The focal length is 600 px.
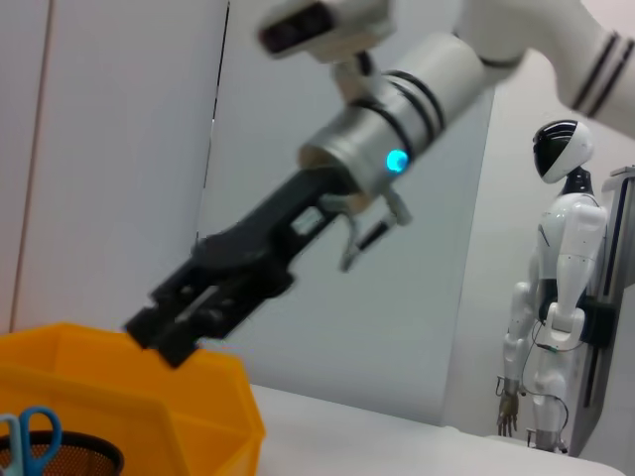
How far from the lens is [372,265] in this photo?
86.2 cm

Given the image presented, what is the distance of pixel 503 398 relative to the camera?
234.1 cm

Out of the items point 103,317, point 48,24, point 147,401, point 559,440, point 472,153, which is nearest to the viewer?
point 147,401

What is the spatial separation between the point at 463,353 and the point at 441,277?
1.904 metres

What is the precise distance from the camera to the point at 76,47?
1.820 feet

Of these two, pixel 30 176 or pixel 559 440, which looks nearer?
pixel 30 176

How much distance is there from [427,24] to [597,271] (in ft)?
4.720

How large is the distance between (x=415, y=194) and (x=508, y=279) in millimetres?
1882

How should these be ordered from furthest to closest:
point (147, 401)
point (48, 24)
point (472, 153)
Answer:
point (472, 153)
point (48, 24)
point (147, 401)

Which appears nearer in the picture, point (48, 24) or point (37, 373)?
point (37, 373)

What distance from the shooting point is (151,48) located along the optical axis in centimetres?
68.5

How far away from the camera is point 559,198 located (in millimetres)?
2003

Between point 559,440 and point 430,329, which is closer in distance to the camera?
point 430,329

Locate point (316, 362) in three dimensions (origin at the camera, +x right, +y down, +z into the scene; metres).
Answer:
(0.008, 0.179, 0.882)

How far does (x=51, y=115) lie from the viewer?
0.536 meters

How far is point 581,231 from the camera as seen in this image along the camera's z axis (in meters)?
1.844

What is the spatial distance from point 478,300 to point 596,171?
28.24 inches

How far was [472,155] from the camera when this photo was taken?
0.832 metres

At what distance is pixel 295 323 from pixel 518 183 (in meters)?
1.937

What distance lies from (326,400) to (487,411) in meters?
1.937

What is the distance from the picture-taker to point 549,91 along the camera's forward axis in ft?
8.230

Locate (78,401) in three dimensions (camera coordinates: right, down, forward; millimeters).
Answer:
(-161, 112, 423)

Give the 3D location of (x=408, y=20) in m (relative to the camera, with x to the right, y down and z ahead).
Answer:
(0.134, -0.303, 0.837)
